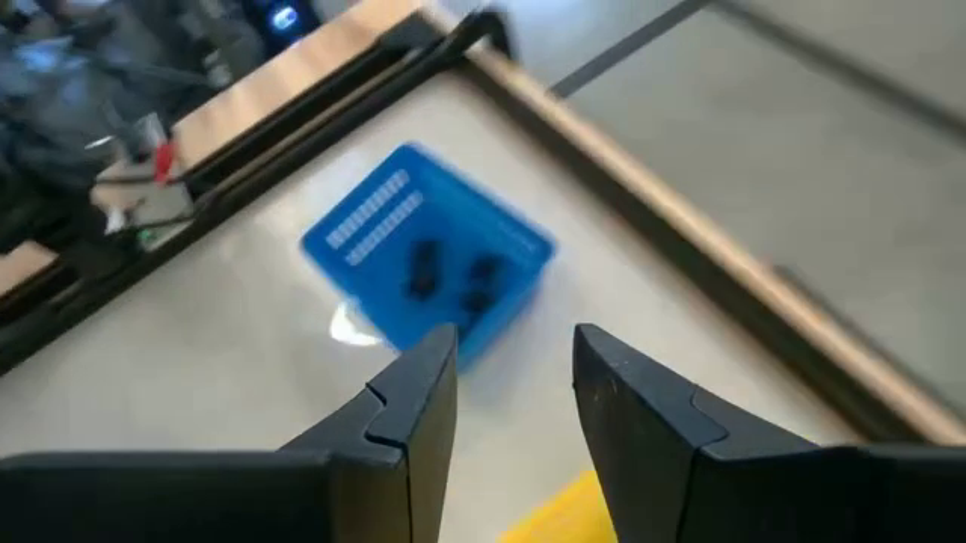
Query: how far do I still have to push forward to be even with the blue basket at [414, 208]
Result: 302 mm
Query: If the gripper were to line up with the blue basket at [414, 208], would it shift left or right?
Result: left
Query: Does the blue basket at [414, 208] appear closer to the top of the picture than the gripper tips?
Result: yes
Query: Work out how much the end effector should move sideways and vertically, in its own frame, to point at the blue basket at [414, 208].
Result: 67 mm to the left, then 38 mm down
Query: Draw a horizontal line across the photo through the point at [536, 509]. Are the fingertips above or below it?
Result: above
